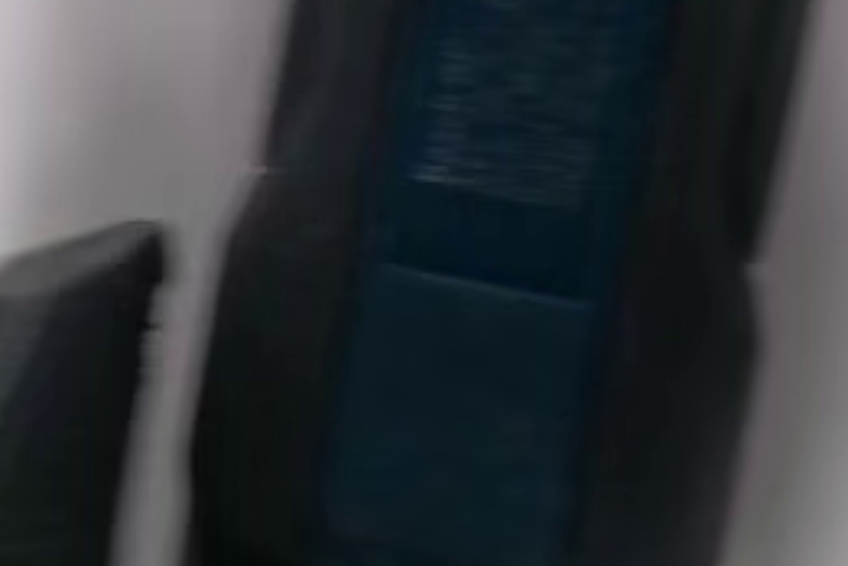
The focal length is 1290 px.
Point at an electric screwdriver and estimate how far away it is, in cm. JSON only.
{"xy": [485, 336], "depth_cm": 7.6}
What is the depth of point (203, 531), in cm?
8.5
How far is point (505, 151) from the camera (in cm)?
7.5
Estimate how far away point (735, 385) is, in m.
0.085
